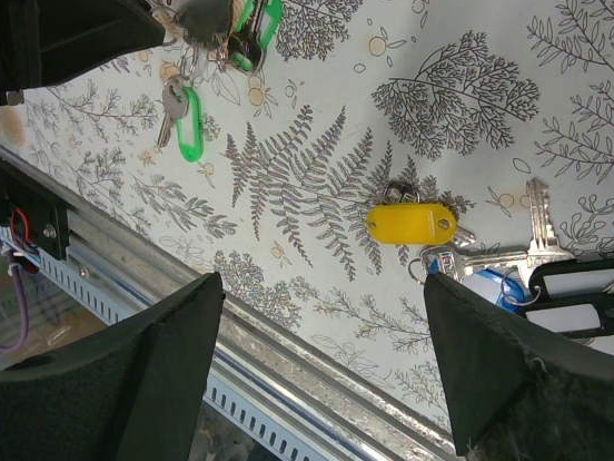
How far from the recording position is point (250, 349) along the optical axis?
1.122 feet

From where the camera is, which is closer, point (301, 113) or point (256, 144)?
point (301, 113)

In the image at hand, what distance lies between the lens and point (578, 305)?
0.190 meters

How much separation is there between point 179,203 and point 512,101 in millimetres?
236

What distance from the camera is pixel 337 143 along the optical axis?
9.31 inches

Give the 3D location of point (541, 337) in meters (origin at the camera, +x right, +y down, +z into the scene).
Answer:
(0.048, 0.022, 0.086)

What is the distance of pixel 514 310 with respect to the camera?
21.1 centimetres

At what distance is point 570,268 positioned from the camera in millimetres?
188

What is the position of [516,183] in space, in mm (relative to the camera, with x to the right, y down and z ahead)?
(95, -21, 193)

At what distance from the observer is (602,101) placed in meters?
0.164

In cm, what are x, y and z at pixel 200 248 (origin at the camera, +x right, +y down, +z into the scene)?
(-8.0, 1.4, 33.2)

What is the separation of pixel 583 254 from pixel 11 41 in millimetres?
261

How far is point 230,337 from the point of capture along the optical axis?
351 mm

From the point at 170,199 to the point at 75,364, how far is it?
272mm

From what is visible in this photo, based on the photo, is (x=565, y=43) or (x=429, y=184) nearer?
(x=565, y=43)

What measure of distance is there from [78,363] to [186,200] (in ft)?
0.847

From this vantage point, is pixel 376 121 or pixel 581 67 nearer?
pixel 581 67

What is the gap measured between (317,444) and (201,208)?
20.1 cm

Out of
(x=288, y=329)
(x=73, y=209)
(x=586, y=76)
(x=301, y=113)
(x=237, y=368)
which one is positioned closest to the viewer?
(x=586, y=76)

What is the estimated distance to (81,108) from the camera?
35.4 centimetres

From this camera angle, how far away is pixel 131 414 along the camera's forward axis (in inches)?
3.23

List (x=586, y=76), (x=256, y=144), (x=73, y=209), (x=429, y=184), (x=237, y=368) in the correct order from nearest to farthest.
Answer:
(x=586, y=76) < (x=429, y=184) < (x=256, y=144) < (x=237, y=368) < (x=73, y=209)

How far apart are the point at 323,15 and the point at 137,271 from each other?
27.7cm
